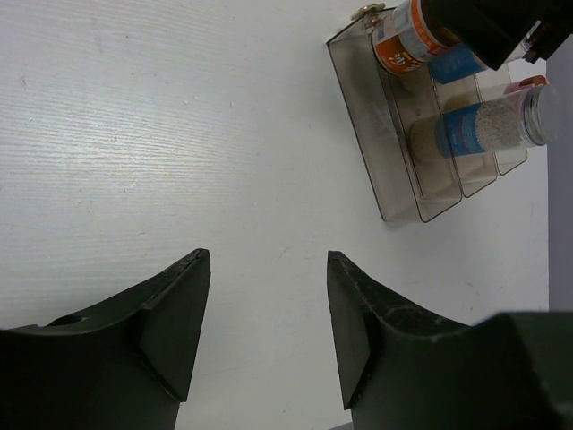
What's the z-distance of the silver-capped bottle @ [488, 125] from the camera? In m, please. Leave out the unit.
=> 0.366
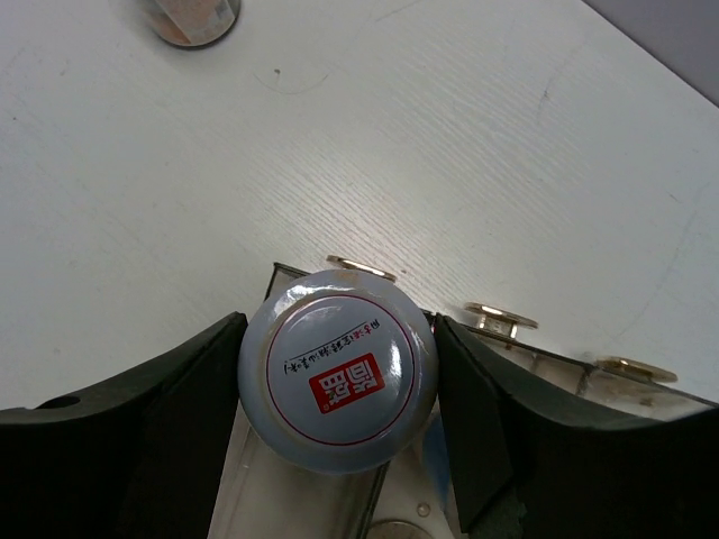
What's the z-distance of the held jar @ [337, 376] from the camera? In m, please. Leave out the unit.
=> 0.129
